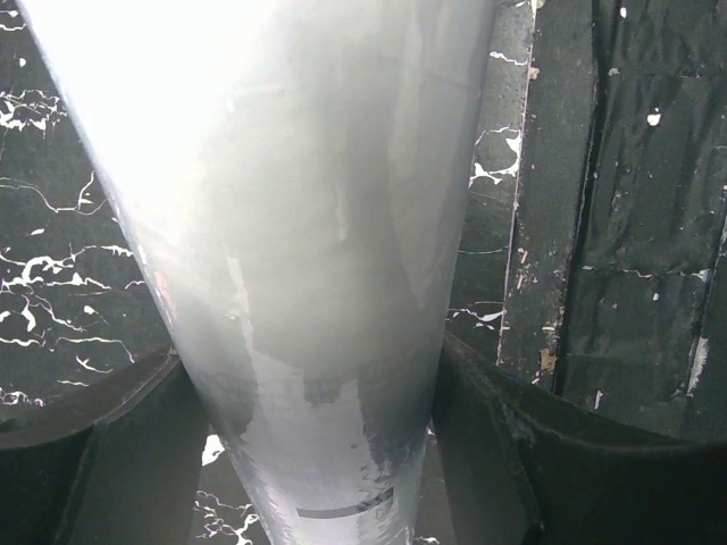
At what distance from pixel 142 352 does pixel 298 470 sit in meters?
0.239

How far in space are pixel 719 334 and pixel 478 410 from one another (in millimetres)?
230

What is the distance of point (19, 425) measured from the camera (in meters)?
0.071

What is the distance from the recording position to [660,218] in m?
0.260

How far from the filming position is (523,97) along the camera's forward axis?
253 millimetres

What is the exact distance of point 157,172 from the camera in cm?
6.1

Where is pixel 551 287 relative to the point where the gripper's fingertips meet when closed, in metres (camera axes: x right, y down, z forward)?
(0.115, -0.011, 0.128)

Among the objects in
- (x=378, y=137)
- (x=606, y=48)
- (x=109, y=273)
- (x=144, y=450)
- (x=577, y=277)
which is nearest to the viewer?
(x=378, y=137)

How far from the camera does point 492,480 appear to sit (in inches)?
3.58

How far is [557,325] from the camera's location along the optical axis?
0.281m

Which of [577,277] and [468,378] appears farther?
[577,277]

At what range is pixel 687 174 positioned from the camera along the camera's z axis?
0.253 m

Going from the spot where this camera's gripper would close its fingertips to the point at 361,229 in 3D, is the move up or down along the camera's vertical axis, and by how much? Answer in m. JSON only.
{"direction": "up", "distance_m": 0.025}

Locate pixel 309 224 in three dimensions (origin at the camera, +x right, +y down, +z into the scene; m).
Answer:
(-0.007, -0.006, 0.065)

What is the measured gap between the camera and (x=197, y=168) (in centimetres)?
5.9

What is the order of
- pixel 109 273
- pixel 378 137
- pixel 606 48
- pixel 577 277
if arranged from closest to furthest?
pixel 378 137, pixel 606 48, pixel 577 277, pixel 109 273

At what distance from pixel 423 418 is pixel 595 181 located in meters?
0.195

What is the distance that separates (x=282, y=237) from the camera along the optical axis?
0.066m

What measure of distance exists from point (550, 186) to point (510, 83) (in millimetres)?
57

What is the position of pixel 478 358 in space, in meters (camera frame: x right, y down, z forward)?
(0.027, 0.020, 0.117)

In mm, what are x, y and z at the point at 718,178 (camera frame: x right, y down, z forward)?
(172, -46, 251)

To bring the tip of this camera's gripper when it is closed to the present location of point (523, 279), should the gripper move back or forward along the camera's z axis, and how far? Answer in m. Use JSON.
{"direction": "forward", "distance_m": 0.128}

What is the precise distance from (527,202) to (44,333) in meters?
0.316

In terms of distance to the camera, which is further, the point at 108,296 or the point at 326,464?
the point at 108,296

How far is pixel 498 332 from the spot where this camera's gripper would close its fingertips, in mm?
157

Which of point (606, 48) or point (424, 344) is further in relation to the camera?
point (606, 48)

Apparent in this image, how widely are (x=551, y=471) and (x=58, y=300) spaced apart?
0.332m
